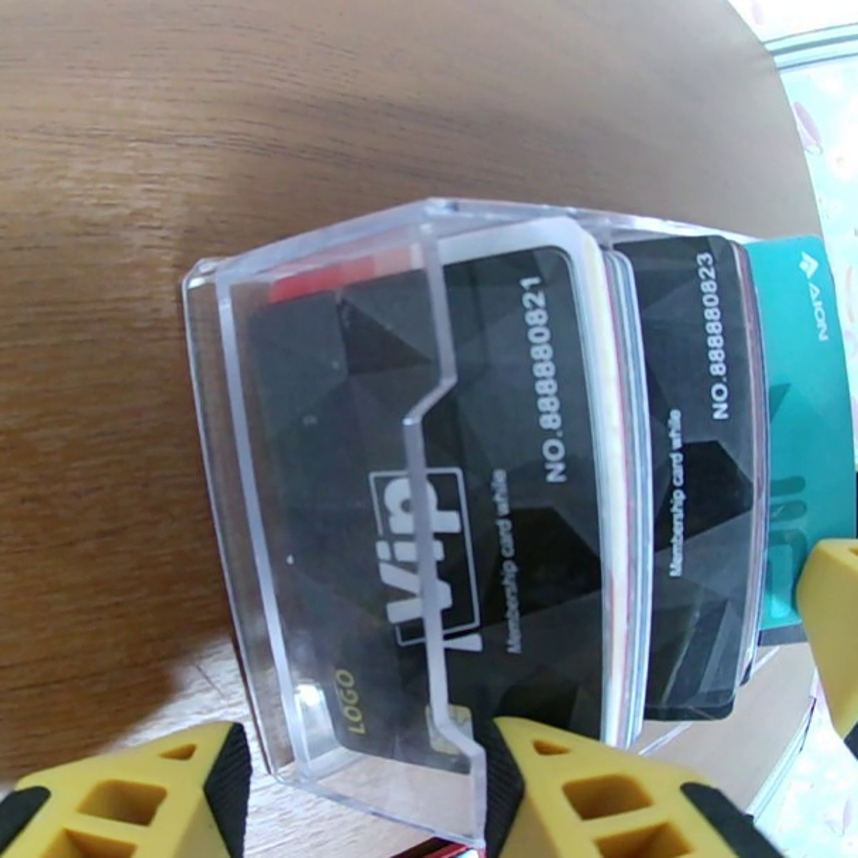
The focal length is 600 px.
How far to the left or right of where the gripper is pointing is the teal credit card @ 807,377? right: 8.2 cm
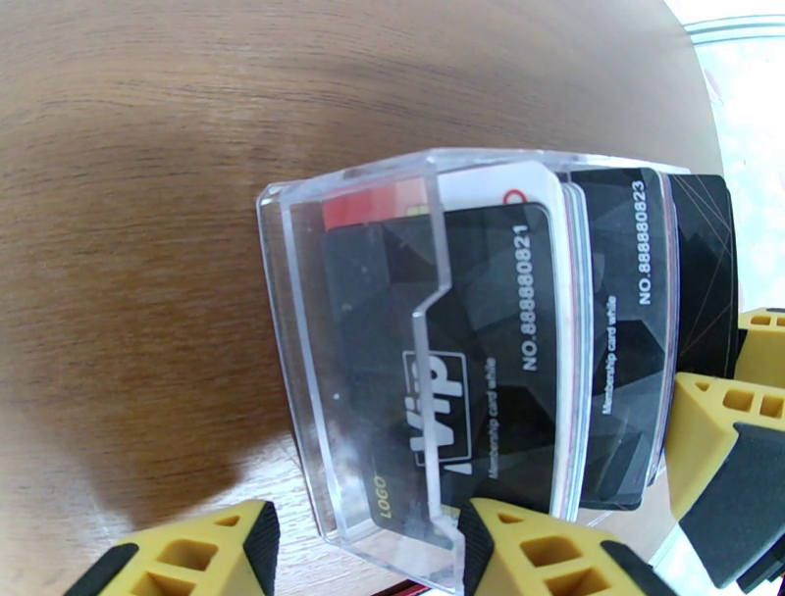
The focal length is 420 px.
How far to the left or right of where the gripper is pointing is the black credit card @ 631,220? right: 5.1 cm
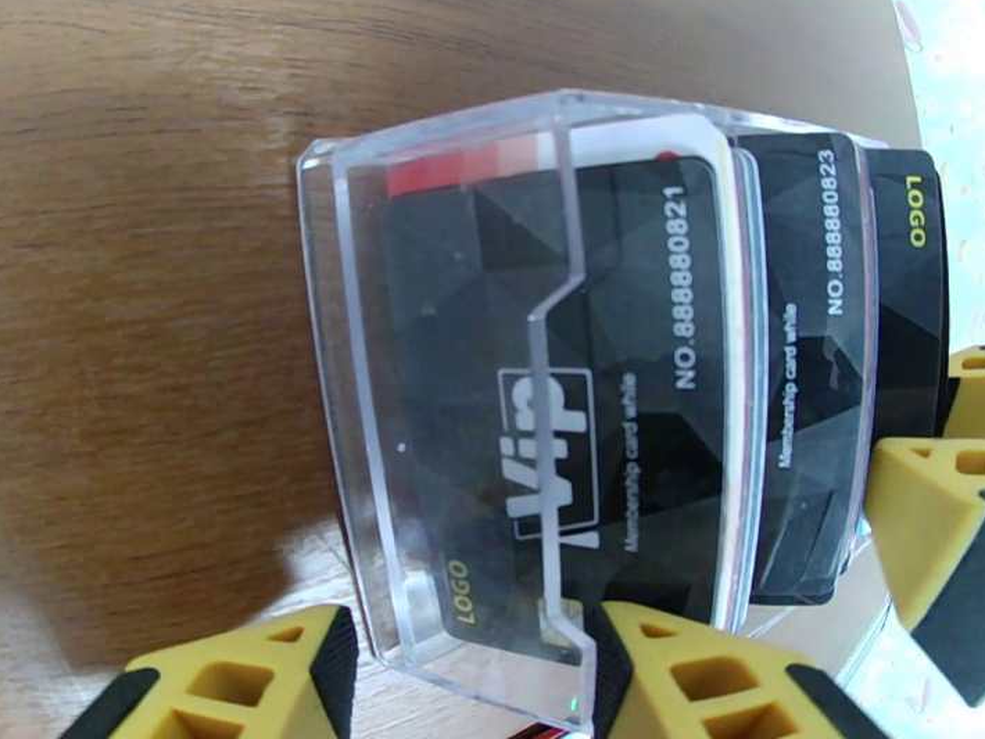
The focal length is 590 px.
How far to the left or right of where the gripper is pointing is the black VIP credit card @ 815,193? right: 4.7 cm
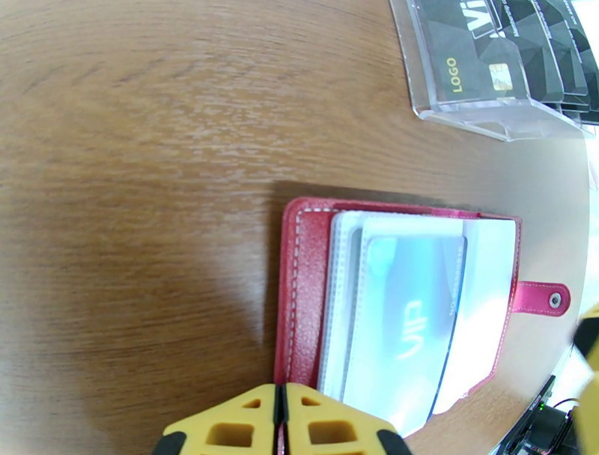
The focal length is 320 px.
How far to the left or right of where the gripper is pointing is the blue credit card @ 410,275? right: 3.8 cm
